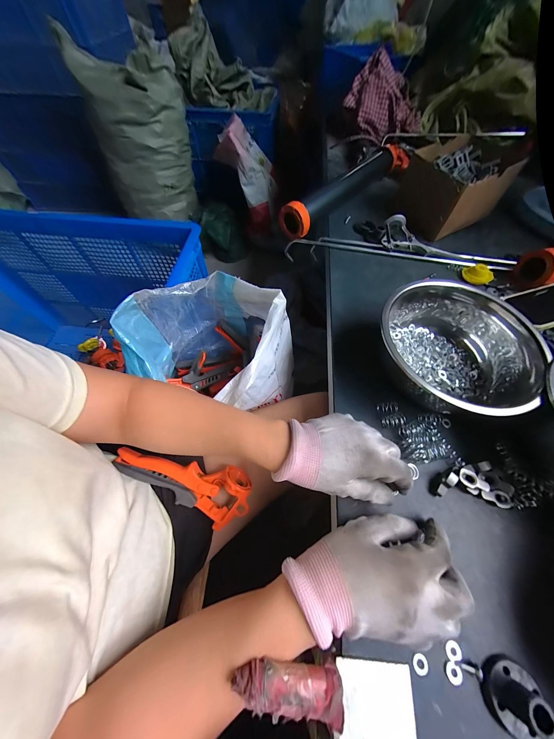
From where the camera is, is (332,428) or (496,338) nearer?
(332,428)

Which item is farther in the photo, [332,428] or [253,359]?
[253,359]

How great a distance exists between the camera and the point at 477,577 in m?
0.228

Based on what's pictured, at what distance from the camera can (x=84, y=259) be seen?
727 millimetres

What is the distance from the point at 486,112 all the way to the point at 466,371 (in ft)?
2.721

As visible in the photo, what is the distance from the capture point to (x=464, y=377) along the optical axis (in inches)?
12.77

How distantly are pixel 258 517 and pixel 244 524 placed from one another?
25mm

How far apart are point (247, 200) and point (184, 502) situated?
1260mm

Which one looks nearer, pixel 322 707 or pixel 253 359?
pixel 322 707

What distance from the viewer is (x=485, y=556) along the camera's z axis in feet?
0.779

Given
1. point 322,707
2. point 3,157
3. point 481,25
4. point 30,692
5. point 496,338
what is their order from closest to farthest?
point 30,692 < point 322,707 < point 496,338 < point 481,25 < point 3,157

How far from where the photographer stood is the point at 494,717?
184 millimetres

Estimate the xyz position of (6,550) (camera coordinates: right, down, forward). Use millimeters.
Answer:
(-169, 113, 147)

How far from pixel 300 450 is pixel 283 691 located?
0.162m

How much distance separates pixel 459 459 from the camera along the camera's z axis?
0.271 metres

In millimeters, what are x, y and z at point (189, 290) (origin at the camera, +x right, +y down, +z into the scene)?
(-149, -135, 403)

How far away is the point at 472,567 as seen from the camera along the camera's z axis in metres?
0.231

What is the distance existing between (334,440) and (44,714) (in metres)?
0.262

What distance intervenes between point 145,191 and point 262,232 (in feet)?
1.833

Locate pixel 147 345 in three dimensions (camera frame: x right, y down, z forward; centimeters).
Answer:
(-23.6, -4.4, 43.1)

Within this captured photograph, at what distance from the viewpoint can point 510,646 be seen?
0.204m

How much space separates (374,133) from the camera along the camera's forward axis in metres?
0.710

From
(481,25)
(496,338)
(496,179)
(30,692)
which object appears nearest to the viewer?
(30,692)
